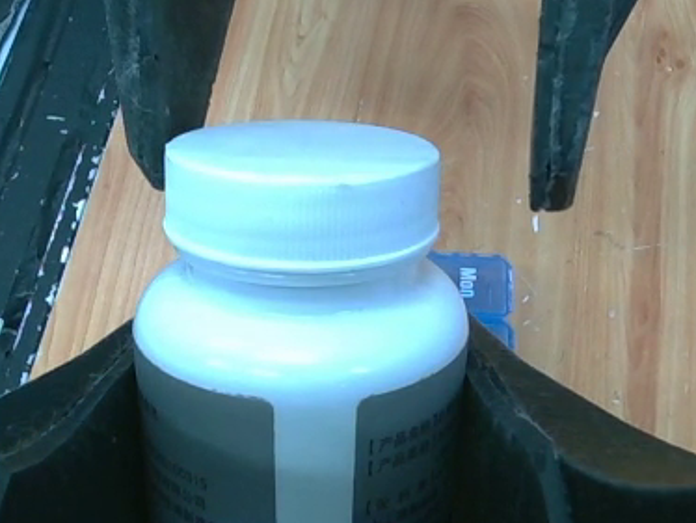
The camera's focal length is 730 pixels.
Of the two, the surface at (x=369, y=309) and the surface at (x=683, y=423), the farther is the surface at (x=683, y=423).
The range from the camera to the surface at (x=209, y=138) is 101 mm.
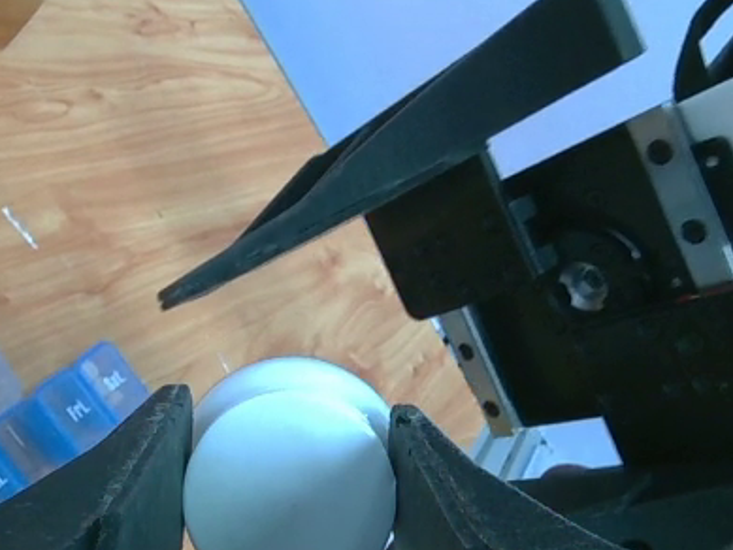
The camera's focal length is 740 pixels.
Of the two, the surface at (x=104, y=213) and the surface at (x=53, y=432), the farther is the surface at (x=104, y=213).
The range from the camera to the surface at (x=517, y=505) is 92 mm.
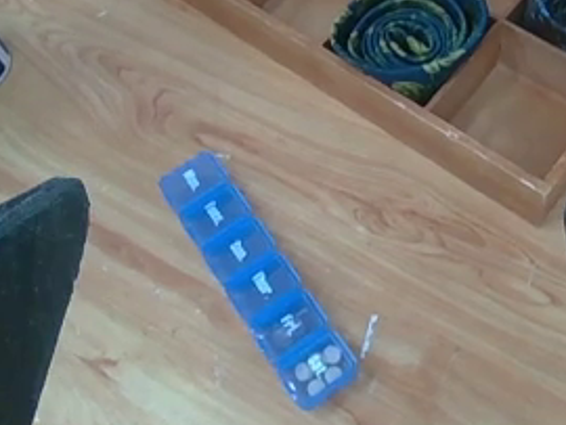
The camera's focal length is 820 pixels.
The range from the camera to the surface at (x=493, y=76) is 535 mm.
